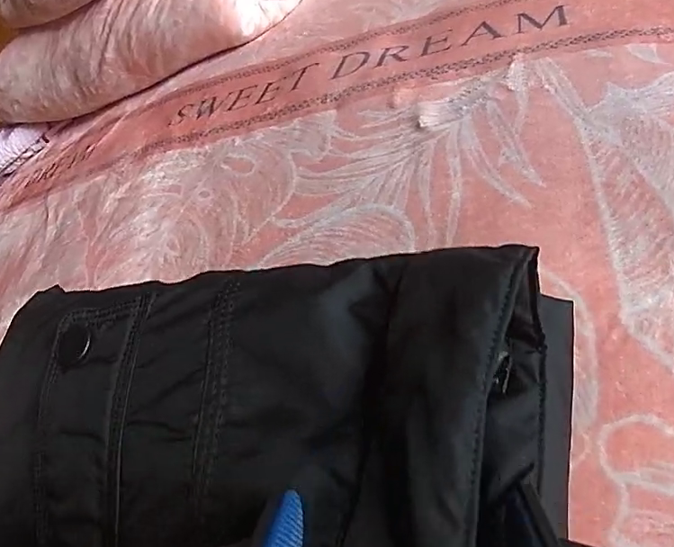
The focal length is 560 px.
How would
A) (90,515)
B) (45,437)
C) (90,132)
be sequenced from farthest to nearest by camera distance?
(90,132) > (45,437) > (90,515)

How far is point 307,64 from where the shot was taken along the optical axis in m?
0.510

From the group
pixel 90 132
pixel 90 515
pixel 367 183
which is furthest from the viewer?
pixel 90 132

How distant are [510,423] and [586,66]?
11.11 inches

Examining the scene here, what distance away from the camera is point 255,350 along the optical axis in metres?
0.159

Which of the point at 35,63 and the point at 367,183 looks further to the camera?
the point at 35,63

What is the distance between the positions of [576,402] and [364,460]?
99 mm

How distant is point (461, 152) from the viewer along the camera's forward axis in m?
0.314

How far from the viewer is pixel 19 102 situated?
839mm

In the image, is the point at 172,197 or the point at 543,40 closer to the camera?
the point at 543,40

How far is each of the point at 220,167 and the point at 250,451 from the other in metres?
0.344

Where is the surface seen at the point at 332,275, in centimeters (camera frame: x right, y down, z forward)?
(-0.1, 0.1, 16.6)

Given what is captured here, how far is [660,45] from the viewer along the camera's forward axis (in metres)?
0.299

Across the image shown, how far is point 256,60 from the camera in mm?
596

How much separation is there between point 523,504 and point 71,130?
933mm

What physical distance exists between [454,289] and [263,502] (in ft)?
0.248

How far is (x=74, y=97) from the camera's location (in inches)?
30.85

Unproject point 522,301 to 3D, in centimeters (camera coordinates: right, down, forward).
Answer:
(4.9, 0.7, 14.1)

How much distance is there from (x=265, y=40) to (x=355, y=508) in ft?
2.056

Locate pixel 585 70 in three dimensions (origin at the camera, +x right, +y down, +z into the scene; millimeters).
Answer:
(153, -136, 313)

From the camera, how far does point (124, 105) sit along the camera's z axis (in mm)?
749

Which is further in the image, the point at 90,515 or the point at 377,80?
the point at 377,80

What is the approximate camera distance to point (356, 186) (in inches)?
13.32
